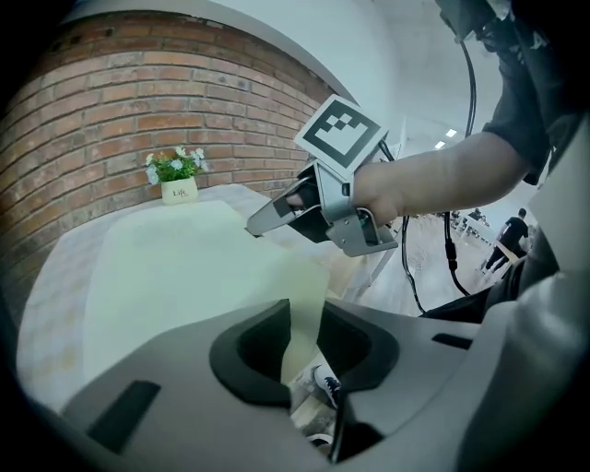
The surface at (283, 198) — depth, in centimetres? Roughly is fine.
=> 15 centimetres
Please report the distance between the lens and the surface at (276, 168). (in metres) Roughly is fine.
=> 0.76 metres
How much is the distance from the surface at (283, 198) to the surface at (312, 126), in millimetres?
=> 77 millimetres
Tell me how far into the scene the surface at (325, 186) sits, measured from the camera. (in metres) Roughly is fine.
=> 0.12 metres
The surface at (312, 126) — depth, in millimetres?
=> 105 millimetres
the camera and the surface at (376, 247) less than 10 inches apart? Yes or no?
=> yes
